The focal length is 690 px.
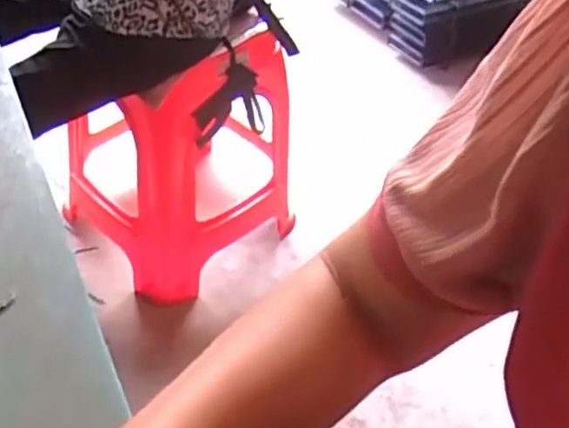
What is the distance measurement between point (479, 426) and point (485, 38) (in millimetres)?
1263

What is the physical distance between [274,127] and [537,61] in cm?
107.0

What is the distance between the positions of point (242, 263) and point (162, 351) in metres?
0.27

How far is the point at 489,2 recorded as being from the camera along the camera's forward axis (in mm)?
2077

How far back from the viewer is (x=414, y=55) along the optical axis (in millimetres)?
2130

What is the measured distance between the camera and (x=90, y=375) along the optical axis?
0.51 metres

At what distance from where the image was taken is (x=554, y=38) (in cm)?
27.1

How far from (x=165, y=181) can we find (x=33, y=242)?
65.3cm

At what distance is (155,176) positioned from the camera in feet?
4.02

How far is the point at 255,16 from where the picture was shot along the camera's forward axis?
3.918 ft

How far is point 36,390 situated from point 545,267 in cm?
36.2

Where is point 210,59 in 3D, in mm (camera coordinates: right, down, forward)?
(-120, -249, 1093)

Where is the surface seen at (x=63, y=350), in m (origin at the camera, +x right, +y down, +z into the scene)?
(-0.169, 0.104, 0.517)

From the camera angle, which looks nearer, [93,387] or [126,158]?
[93,387]

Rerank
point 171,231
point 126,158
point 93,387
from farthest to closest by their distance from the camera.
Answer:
point 126,158
point 171,231
point 93,387

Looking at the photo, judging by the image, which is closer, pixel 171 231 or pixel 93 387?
pixel 93 387

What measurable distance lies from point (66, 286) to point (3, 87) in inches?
12.80

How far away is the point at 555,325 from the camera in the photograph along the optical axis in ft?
0.96

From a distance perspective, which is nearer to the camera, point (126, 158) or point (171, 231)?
point (171, 231)

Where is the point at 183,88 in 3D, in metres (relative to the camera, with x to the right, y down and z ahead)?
(-0.164, -0.204, 1.100)

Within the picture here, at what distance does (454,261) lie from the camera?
12.74 inches

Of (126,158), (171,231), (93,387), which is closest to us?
(93,387)

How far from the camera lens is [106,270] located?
1.40 m
